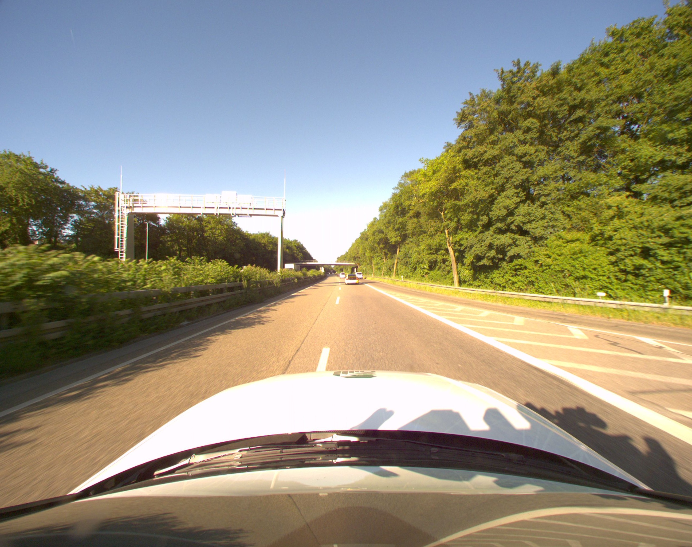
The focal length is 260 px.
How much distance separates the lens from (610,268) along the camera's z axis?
499 inches

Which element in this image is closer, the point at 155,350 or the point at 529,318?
the point at 155,350

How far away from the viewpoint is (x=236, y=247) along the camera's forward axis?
2532 inches

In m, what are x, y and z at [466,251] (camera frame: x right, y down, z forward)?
(9.34, -1.61, 20.91)

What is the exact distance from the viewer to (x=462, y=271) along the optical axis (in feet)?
73.5

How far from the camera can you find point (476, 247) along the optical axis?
18.5 meters

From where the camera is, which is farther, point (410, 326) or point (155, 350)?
point (410, 326)

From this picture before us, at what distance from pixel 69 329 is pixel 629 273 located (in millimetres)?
19473

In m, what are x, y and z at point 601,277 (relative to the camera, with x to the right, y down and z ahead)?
(12.42, 0.26, 12.85)

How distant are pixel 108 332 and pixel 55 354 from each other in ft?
3.27

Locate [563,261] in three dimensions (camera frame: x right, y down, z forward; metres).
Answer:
(11.72, -0.60, 14.28)

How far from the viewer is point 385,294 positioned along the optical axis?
1822 centimetres

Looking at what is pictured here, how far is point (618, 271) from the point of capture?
12224mm

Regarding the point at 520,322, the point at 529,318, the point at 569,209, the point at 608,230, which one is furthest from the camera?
the point at 569,209

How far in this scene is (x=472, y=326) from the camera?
7.09m

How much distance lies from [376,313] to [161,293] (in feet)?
22.8

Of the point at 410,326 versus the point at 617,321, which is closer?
the point at 410,326

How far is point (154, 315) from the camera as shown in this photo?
23.0 ft

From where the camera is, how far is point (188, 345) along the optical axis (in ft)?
18.5

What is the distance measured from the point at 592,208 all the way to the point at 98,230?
6115cm

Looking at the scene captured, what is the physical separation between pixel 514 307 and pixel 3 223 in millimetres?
58630

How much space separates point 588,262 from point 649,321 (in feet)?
14.9

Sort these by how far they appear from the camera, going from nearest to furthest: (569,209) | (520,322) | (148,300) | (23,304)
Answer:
(23,304) → (148,300) → (520,322) → (569,209)
